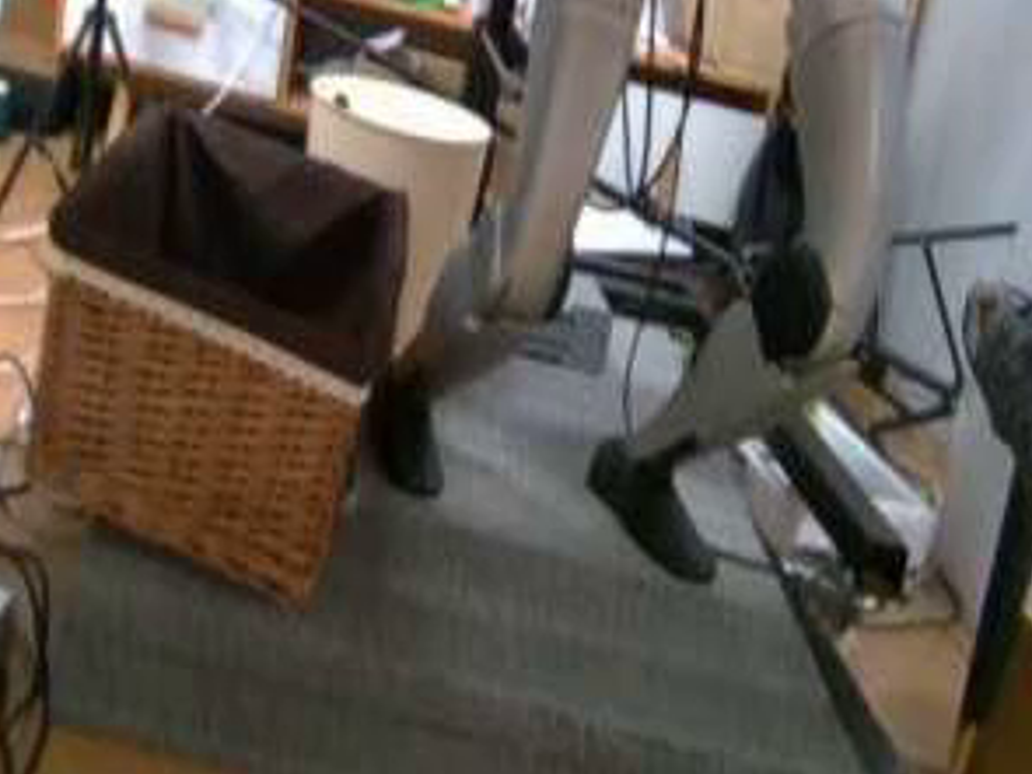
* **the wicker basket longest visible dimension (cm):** 29
